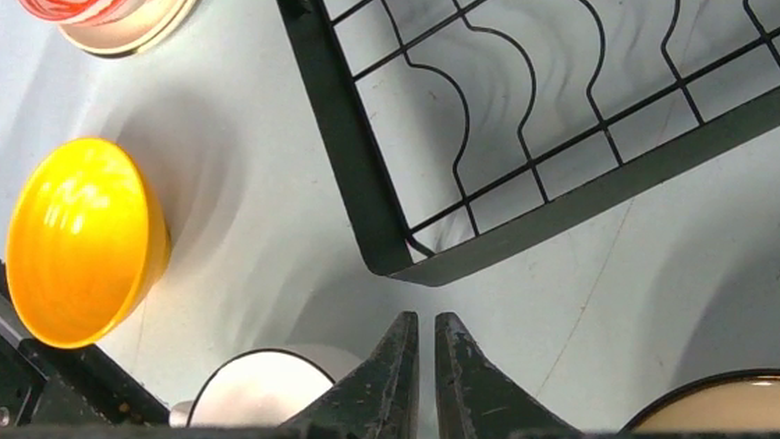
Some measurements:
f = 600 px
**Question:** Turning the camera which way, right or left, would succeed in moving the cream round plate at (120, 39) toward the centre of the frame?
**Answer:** left

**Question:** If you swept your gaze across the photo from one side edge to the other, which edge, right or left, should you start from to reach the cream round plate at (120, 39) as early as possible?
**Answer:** left

